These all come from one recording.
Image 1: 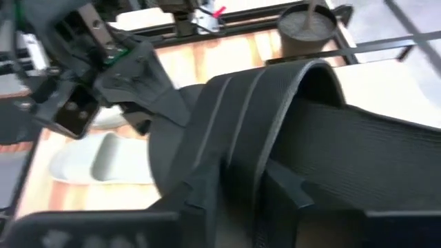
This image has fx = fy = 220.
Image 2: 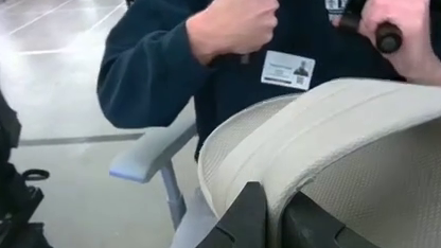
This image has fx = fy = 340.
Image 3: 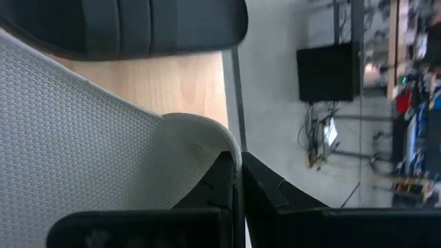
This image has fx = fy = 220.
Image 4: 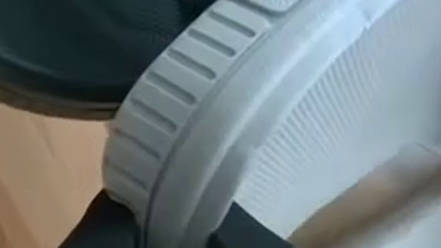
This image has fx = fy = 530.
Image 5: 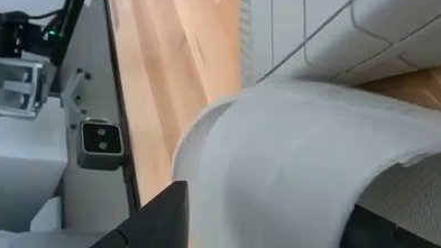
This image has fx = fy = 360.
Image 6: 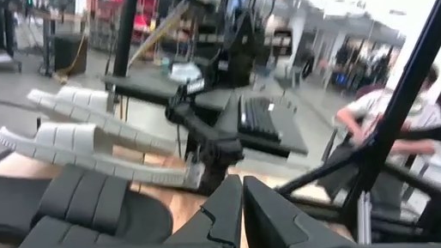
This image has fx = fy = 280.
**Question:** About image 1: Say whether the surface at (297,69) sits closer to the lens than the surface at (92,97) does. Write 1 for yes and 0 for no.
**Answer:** 1

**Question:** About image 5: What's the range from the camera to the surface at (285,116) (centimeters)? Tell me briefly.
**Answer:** Depth: 11.4 centimetres.

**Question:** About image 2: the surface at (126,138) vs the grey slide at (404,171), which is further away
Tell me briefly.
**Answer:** The surface at (126,138), by depth.

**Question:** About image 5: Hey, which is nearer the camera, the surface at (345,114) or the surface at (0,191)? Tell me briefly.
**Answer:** It's the surface at (345,114).

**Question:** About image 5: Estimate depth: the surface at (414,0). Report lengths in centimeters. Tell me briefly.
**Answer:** It's 10.9 centimetres away.

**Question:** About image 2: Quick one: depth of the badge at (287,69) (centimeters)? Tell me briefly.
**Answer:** Looks like 64.5 centimetres.

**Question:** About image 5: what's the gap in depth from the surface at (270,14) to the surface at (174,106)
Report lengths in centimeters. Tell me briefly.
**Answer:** Around 16.1 centimetres deeper.

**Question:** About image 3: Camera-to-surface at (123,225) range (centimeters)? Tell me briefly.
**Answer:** It's 3.5 centimetres away.

